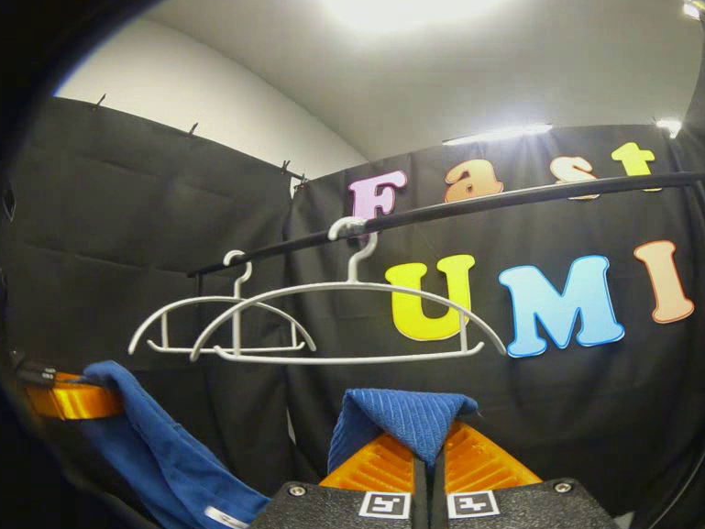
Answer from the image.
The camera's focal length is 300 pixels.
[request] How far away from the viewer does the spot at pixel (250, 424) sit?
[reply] 0.900 meters
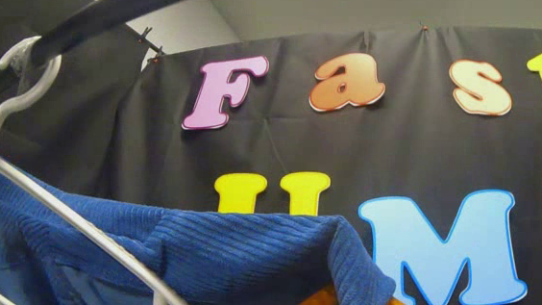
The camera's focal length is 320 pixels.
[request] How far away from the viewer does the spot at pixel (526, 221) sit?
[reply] 0.458 meters
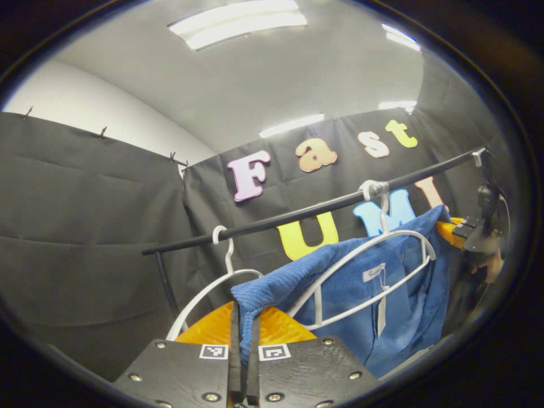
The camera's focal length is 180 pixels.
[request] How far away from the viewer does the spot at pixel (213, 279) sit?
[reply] 0.955 meters
